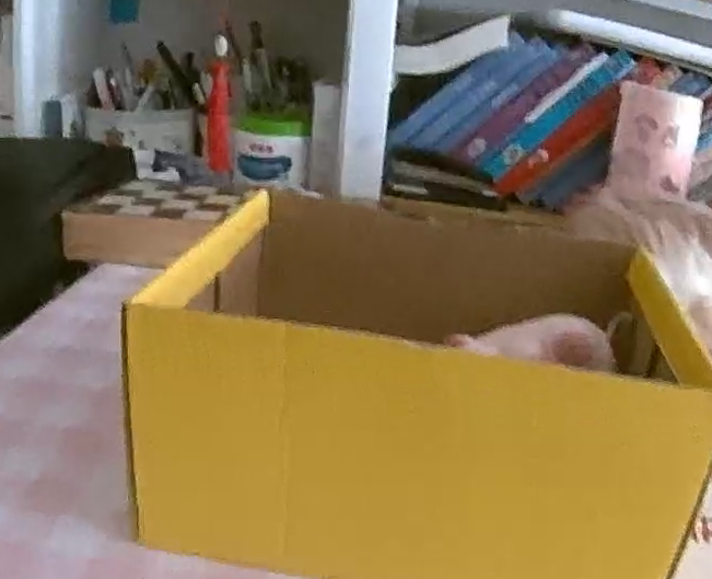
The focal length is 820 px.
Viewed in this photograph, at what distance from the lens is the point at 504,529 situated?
311 mm

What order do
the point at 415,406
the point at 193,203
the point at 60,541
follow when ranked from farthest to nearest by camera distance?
1. the point at 193,203
2. the point at 60,541
3. the point at 415,406

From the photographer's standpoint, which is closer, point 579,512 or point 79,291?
point 579,512

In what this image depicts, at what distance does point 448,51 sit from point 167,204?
318 mm

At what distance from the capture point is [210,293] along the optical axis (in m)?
0.410

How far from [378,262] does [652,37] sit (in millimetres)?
467

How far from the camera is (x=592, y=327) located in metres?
0.435

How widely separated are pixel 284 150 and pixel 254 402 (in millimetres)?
610

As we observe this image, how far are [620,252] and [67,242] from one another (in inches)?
18.44

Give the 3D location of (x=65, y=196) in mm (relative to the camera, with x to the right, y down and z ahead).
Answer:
(-274, -96, 746)

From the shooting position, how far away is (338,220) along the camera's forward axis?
0.496 meters

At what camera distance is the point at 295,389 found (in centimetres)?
30.4

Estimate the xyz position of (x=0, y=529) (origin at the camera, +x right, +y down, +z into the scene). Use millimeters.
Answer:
(-165, 106, 341)

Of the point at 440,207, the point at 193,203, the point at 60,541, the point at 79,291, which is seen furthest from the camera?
the point at 440,207

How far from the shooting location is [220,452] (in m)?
0.318

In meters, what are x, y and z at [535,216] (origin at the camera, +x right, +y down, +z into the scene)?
(0.187, -0.081, 0.847)

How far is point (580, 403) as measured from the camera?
288mm

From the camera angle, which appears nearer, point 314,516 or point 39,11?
point 314,516

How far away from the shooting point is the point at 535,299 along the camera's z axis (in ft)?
1.601

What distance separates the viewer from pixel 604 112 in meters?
0.837

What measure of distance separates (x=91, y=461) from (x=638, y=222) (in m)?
0.464

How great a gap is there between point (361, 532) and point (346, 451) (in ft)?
0.126

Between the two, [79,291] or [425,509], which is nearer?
[425,509]
